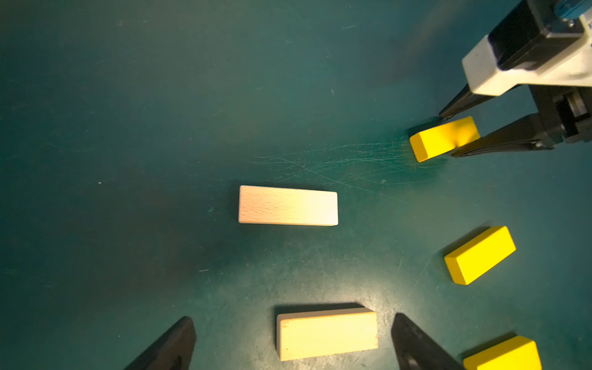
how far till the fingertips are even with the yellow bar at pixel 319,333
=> 37 mm more.
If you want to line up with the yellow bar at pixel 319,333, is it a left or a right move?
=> Going by the photo, right.
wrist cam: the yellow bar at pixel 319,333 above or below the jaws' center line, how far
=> 86 mm down.
